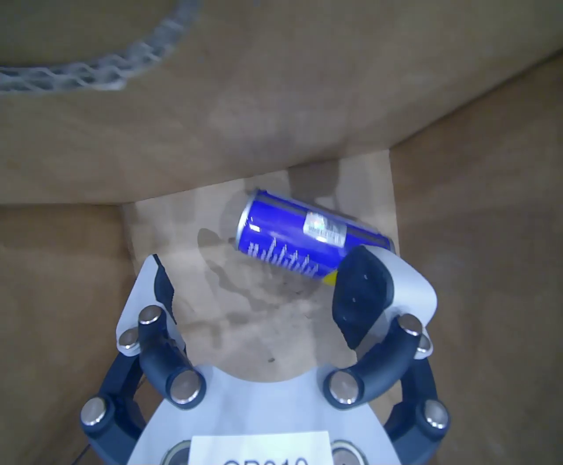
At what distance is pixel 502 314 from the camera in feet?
0.39

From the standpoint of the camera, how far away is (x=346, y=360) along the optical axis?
18.7 centimetres

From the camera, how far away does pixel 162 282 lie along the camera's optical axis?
0.320 feet

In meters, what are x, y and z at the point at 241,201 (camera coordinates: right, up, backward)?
(-0.029, 0.025, -0.184)

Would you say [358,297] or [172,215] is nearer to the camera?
[358,297]

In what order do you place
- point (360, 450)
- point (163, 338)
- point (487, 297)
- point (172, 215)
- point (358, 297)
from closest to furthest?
1. point (360, 450)
2. point (163, 338)
3. point (358, 297)
4. point (487, 297)
5. point (172, 215)

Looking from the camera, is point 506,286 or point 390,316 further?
point 506,286

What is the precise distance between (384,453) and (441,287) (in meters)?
0.16

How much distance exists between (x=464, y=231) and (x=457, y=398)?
135 mm

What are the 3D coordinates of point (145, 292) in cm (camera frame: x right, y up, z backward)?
(-5.5, -2.5, -9.0)

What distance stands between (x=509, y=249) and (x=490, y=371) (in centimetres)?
8.5

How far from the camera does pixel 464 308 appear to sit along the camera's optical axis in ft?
0.48

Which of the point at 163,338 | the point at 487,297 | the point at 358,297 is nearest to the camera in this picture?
the point at 163,338

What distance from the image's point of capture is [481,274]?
0.13 metres

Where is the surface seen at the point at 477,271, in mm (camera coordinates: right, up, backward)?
(132, -25, -132)

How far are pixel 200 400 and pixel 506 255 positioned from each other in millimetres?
164

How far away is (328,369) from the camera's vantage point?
0.202 feet

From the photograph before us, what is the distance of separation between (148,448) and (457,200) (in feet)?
0.64

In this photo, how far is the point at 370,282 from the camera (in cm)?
9.0

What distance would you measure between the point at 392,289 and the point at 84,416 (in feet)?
0.36

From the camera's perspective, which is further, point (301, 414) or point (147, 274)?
point (147, 274)

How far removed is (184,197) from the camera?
184mm

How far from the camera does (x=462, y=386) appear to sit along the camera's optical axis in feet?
0.50
